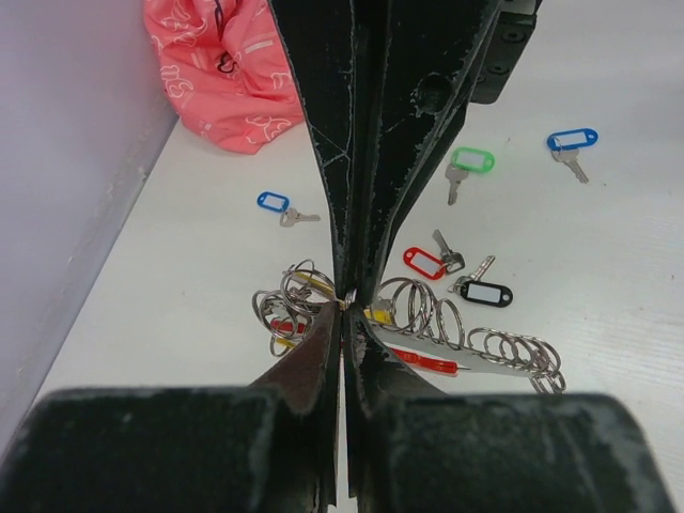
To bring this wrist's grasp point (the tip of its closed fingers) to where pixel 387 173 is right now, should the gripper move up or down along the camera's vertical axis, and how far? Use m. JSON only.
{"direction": "up", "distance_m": 0.041}

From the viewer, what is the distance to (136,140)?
24.57 inches

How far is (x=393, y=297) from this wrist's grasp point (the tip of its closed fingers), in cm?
28.3

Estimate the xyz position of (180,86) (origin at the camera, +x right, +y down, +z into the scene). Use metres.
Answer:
(-0.229, -0.231, 0.563)

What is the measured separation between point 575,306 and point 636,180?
0.472ft

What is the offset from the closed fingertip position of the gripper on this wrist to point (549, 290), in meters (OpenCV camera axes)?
(0.191, 0.013, 0.241)

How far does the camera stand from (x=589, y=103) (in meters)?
0.450

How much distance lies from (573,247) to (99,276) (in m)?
0.588

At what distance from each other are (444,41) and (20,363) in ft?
2.138

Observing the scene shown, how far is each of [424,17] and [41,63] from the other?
587 millimetres

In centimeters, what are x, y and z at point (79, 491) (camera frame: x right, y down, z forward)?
(-1.9, 1.7, 2.9)

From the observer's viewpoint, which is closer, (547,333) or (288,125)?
(547,333)

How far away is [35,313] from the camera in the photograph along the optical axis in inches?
21.03

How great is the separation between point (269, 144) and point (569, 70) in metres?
0.378

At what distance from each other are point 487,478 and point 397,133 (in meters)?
0.085

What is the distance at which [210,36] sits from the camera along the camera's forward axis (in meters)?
0.596

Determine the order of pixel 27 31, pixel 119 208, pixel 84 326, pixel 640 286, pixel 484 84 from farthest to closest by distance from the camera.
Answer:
1. pixel 119 208
2. pixel 84 326
3. pixel 27 31
4. pixel 640 286
5. pixel 484 84

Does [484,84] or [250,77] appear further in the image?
[250,77]

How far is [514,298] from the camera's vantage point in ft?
1.301

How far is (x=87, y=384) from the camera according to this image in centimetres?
51.0

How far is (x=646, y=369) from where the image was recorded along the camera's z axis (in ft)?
1.126

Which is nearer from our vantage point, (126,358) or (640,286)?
(640,286)

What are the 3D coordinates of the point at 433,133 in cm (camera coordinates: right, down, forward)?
(2.0, -2.9, 9.9)

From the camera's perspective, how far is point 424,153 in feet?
0.341

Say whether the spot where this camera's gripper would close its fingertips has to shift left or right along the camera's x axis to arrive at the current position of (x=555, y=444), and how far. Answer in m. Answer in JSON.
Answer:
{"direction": "right", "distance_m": 0.018}

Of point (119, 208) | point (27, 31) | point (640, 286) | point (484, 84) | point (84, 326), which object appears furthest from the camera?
point (119, 208)

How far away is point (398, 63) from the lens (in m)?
0.088
